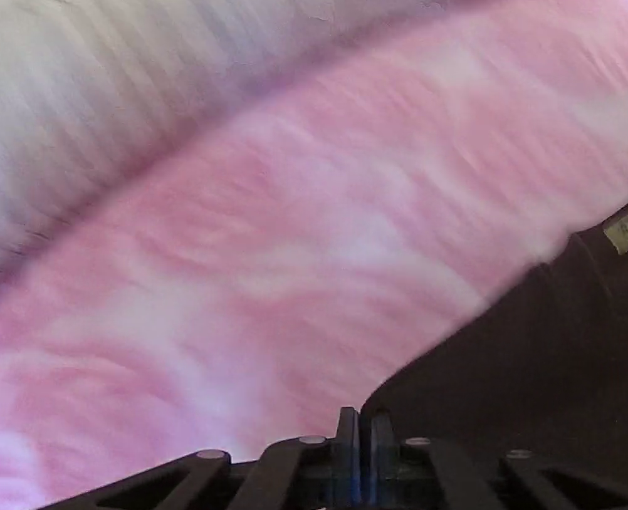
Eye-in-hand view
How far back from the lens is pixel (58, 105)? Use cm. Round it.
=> 22 centimetres
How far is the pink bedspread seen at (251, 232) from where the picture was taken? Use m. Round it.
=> 0.24 metres
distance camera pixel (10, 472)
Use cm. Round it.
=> 17 centimetres
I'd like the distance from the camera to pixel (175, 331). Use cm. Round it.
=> 21 centimetres
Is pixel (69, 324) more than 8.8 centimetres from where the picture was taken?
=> yes
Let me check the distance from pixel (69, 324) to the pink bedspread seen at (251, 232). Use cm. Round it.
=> 11 centimetres
